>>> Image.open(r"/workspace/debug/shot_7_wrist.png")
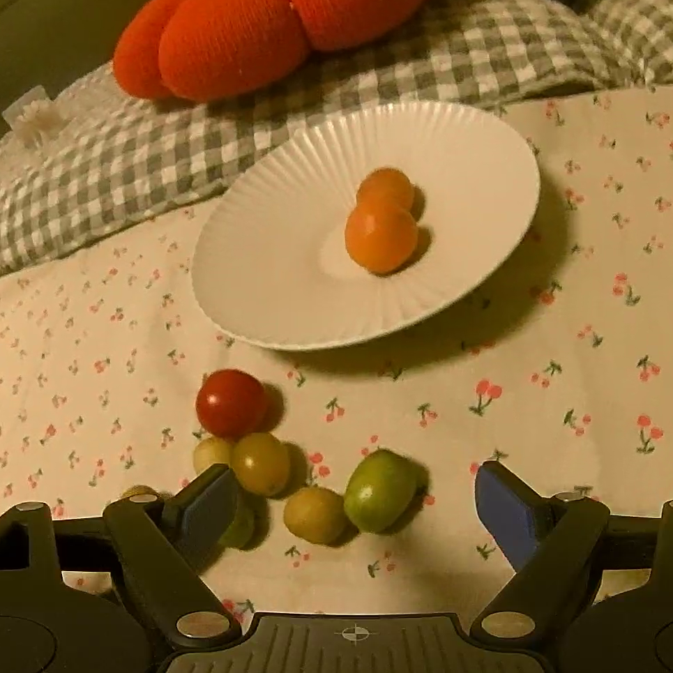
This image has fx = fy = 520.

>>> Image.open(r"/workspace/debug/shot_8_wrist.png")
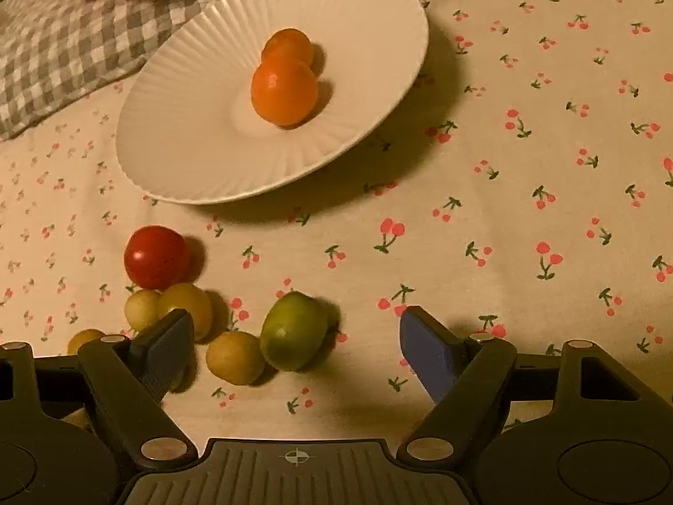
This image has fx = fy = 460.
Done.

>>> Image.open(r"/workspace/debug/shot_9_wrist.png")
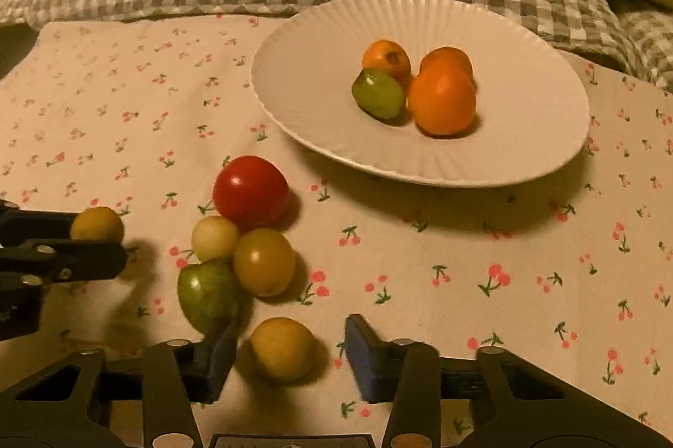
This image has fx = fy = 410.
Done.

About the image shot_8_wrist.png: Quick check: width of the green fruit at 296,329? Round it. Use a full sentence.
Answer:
For the green fruit at 296,329, the width is 1 inch.
